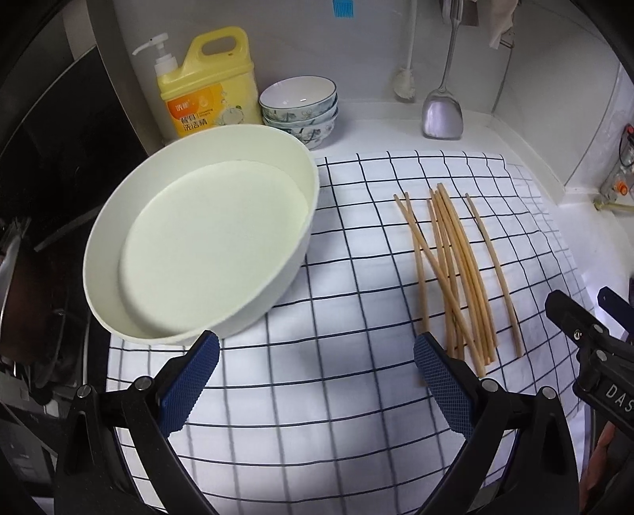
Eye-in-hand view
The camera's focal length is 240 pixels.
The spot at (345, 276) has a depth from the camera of 25.0 cm.
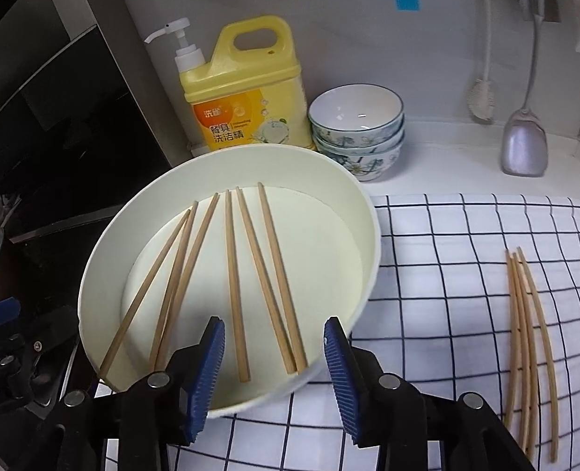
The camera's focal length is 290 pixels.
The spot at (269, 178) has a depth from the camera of 34.7 cm.
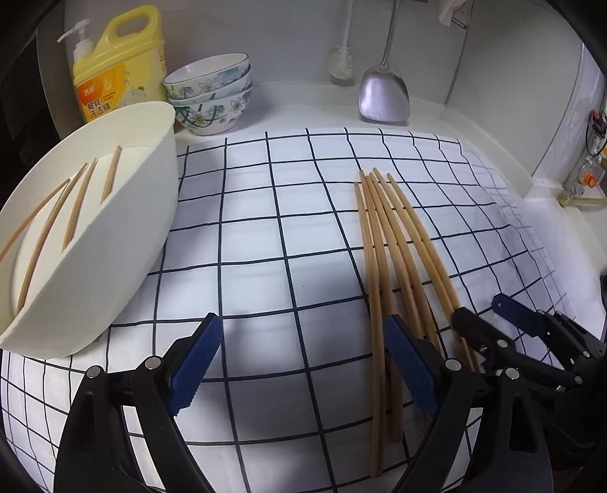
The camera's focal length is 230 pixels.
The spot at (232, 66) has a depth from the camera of 19.2 cm.
